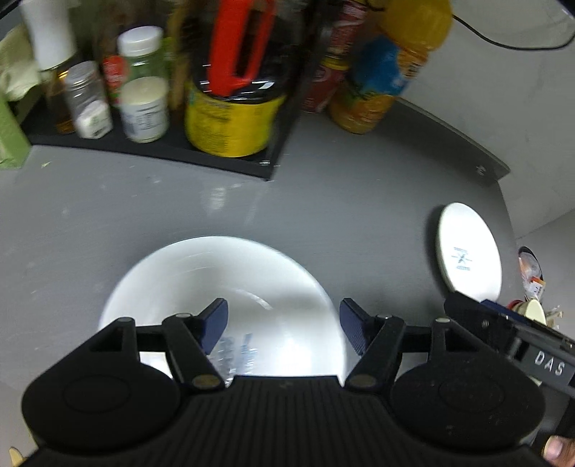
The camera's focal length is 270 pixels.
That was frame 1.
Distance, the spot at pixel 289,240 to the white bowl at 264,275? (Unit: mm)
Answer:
63 mm.
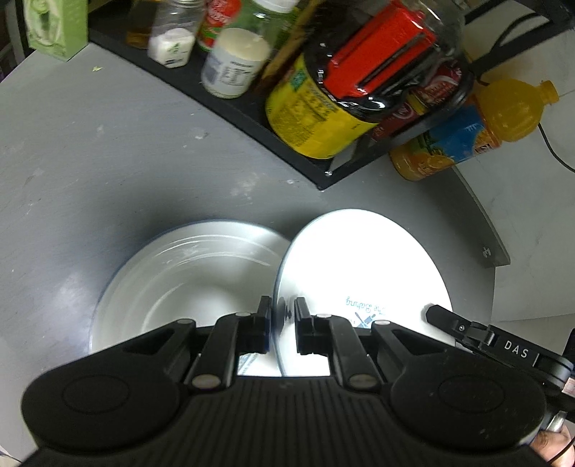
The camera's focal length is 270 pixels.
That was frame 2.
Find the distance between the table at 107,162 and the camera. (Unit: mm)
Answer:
188 mm.
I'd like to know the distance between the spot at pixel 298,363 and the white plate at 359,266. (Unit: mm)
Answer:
85 mm.
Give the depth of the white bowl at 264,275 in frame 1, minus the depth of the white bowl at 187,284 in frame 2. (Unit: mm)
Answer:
42 mm.
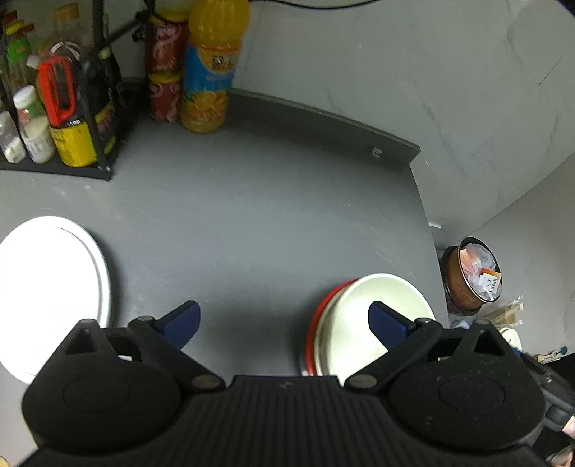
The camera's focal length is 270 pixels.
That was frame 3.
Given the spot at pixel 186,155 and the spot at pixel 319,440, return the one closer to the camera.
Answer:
The spot at pixel 319,440.
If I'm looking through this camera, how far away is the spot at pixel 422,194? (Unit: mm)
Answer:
692 mm.
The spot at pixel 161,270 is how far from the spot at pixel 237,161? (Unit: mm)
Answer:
210 mm.
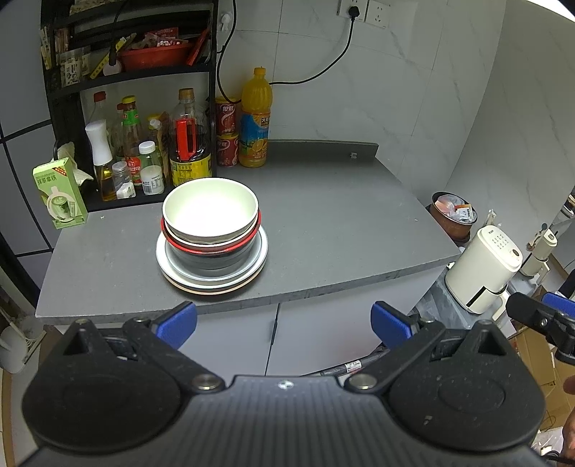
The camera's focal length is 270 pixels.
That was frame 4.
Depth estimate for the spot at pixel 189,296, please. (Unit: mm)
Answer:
417 mm.
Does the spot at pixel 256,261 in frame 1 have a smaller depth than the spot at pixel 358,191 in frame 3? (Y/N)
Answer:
Y.
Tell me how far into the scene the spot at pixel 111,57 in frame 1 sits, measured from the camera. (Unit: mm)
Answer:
183 mm.
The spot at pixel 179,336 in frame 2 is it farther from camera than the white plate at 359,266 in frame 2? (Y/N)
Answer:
N.
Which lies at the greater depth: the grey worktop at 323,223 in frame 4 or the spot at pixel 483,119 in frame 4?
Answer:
The spot at pixel 483,119 in frame 4.
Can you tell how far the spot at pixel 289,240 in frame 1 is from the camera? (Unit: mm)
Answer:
280 mm.
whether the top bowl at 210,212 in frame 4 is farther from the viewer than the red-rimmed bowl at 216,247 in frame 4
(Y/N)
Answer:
Y.
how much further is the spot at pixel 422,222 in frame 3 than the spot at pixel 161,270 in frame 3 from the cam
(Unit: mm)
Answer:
183 mm.
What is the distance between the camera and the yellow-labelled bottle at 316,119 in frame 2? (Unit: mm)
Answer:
206 mm.
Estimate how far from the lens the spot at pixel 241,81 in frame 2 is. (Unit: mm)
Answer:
222 mm.
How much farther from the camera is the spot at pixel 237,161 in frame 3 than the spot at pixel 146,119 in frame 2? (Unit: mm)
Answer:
198 mm.
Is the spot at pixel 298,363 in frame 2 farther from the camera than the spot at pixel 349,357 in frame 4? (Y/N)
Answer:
N.
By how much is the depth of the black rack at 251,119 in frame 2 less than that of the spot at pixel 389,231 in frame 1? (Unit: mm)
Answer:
90 mm.
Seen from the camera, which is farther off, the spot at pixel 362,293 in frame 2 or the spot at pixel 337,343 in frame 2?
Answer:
The spot at pixel 362,293 in frame 2.
